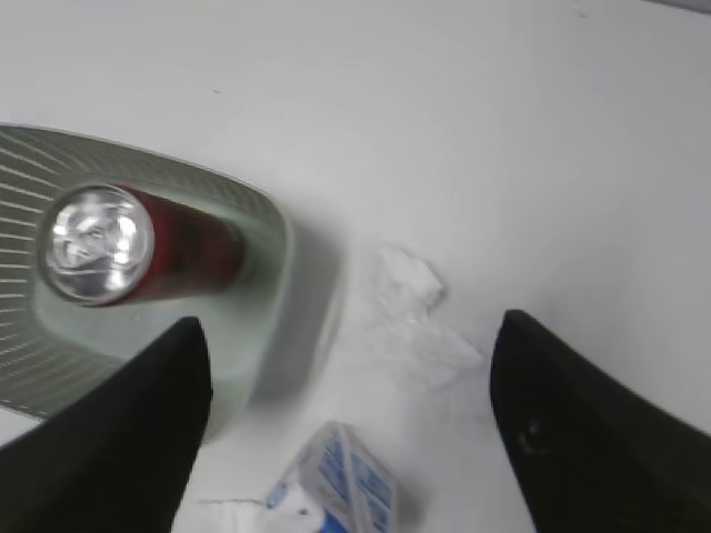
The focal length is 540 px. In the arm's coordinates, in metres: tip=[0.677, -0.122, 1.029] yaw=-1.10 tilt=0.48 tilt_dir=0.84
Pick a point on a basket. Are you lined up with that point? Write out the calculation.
Basket: pixel (273, 239)
Where the gripper would land: (413, 292)
Error right in the picture ~ -0.094 m
Error up in the picture ~ 0.036 m
Picture right, in the arm's axes = (cos(yaw), sin(yaw)) = (cos(-1.10), sin(-1.10)) = (0.454, -0.891)
Picture up, in the arm's axes = (-sin(yaw), cos(yaw)) = (0.891, 0.454)
Move = error right * picture right + error up * picture up = -0.094 * (0.454, -0.891) + 0.036 * (0.891, 0.454) = (-0.011, 0.100) m
Goal = tip + move = (0.677, -0.122) + (-0.011, 0.100) = (0.666, -0.022) m
Distance to move = sqrt((-0.011)**2 + 0.100**2) = 0.101 m
Lined up (within 0.02 m)? 0.101 >= 0.02, so no
